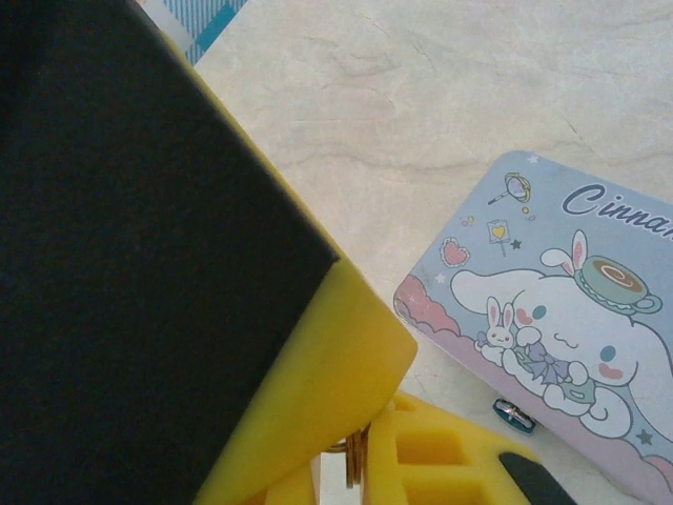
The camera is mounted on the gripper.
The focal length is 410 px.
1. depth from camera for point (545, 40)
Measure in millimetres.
369 mm
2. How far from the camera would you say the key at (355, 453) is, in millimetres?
68 mm
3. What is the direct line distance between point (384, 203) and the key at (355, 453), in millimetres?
317 mm
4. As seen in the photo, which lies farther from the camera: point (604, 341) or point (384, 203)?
Point (384, 203)
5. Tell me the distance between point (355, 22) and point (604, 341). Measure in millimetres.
446 mm
